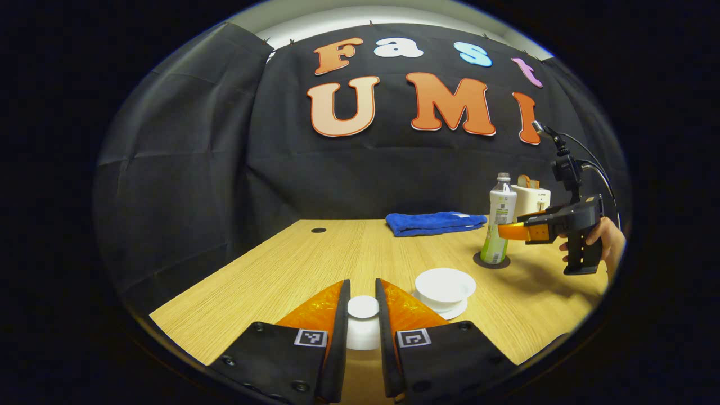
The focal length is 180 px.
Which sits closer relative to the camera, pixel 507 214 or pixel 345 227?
pixel 507 214

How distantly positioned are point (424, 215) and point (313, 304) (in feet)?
2.064

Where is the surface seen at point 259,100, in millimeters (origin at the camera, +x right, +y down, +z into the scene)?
(-515, -598, 656)

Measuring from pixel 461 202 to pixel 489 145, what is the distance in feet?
1.038

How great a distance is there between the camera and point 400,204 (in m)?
0.740

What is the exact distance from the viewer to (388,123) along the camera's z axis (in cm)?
65.8

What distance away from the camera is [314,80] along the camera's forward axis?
65.0cm

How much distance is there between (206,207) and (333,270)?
51.9cm

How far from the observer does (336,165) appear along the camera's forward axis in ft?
2.413

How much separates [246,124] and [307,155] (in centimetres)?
37.4

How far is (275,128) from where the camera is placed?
2.348 feet

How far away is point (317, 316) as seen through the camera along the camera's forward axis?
0.285 ft

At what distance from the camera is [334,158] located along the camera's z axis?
729 millimetres

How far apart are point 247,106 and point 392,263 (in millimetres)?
968

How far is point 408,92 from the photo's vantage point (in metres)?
0.603

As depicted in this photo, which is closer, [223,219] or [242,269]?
[242,269]

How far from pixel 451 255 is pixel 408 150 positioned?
0.479 metres

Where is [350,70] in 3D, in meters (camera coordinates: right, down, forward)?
(-0.053, -0.719, 0.615)

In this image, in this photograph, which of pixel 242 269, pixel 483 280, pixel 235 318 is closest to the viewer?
pixel 235 318

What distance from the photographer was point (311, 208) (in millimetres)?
802

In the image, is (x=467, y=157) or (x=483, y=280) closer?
(x=483, y=280)

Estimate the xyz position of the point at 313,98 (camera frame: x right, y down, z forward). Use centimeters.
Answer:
(-22.1, -56.1, 67.4)

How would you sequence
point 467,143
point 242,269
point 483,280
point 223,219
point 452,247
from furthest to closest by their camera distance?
point 467,143 > point 223,219 > point 452,247 > point 242,269 > point 483,280
